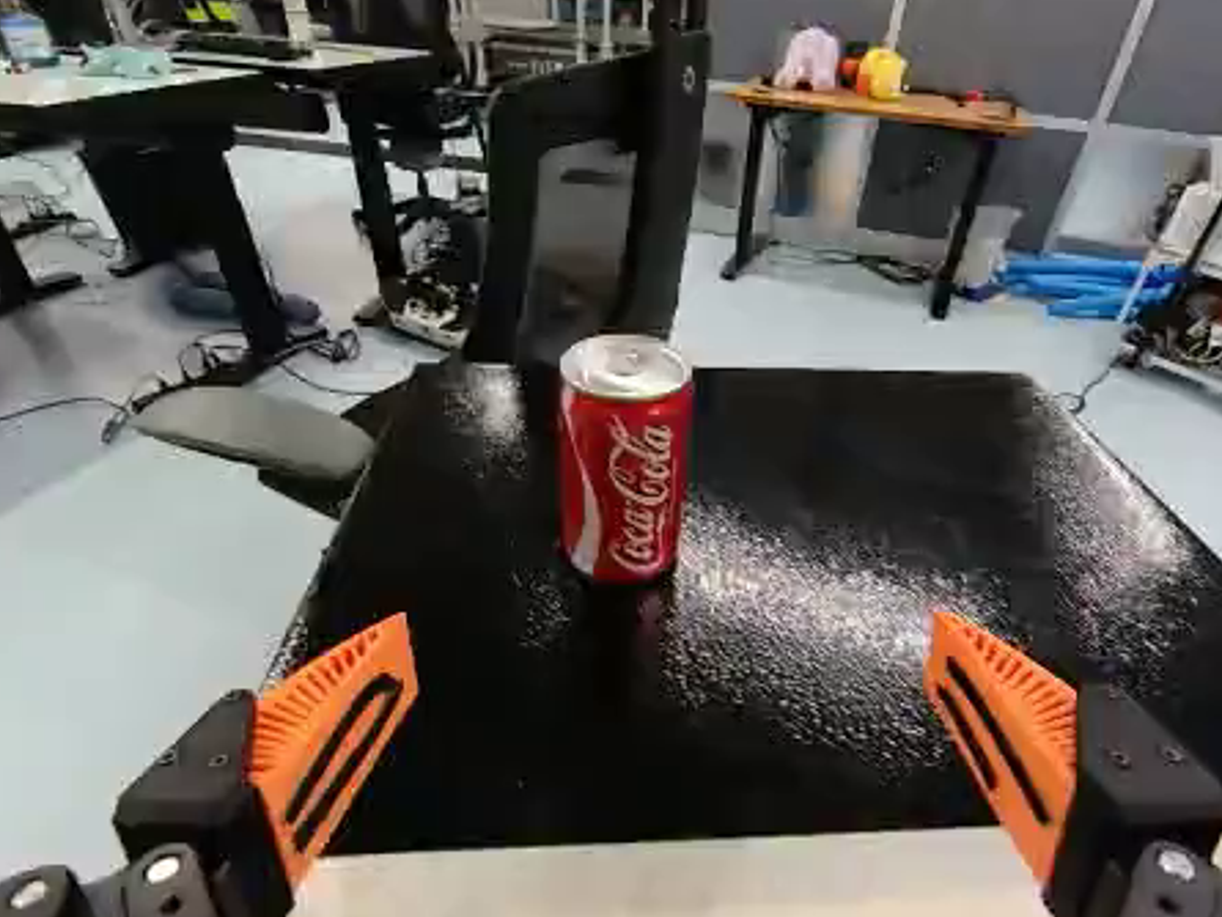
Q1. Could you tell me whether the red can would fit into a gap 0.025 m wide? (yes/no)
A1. no

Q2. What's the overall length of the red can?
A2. 0.123 m

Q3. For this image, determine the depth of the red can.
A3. 0.280 m

